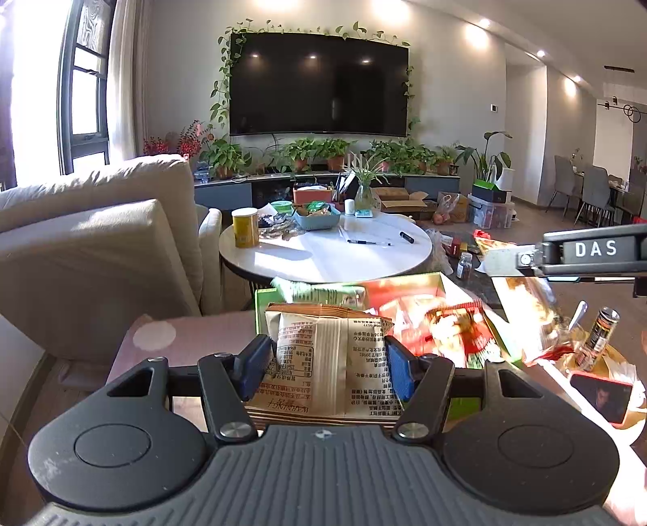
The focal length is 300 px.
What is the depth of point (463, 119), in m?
2.676
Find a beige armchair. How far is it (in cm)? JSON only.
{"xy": [102, 249], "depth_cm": 39.6}
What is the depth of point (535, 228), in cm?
271.3
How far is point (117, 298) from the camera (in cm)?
48.6
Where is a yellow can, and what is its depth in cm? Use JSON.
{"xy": [246, 218], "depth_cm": 92.7}
